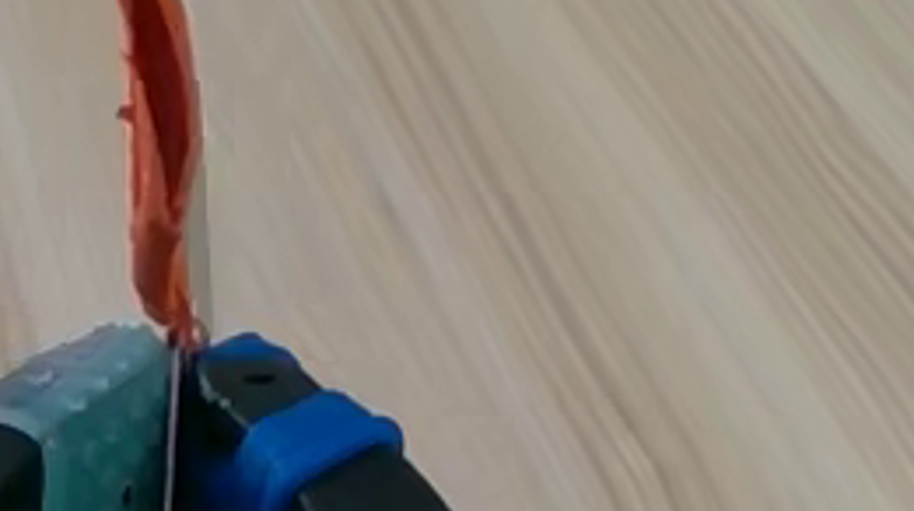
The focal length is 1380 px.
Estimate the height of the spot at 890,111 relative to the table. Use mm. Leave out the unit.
0
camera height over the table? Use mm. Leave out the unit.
395
